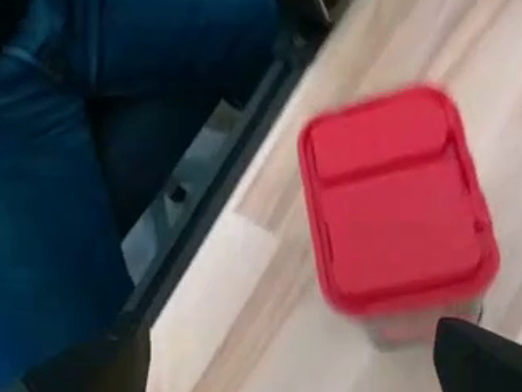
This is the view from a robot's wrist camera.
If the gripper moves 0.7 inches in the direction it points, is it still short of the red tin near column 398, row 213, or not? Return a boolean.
True

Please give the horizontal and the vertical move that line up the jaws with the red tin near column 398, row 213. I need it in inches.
1.2 to the right and 0.6 up

